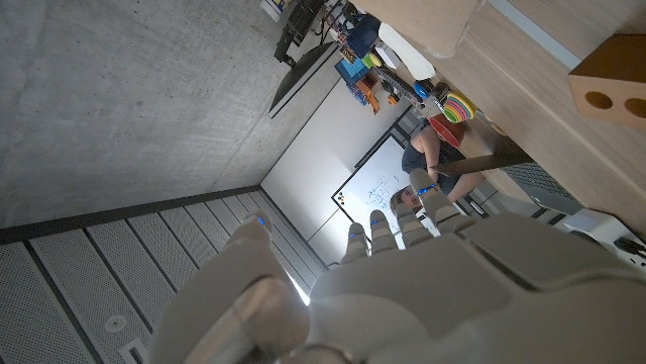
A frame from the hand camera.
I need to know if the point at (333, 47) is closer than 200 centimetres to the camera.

yes

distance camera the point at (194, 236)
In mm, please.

approx. 1656 millimetres

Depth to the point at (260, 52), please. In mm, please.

approx. 1357 millimetres

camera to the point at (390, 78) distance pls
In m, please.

approx. 1.068 metres

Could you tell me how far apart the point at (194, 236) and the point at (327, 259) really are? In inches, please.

approx. 55.0 inches

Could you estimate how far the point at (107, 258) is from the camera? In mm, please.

approx. 1198 millimetres

